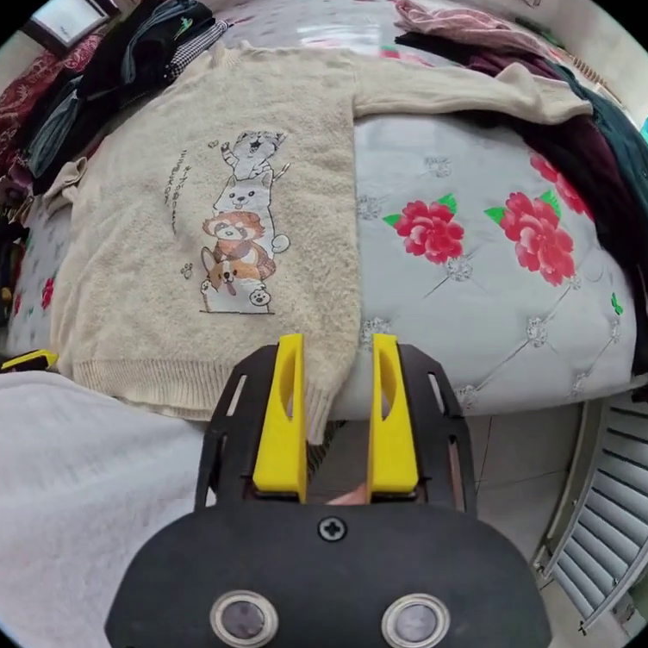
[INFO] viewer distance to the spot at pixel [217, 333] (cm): 26.8
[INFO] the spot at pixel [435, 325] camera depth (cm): 25.0
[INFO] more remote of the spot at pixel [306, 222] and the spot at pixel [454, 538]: spot at pixel [306, 222]
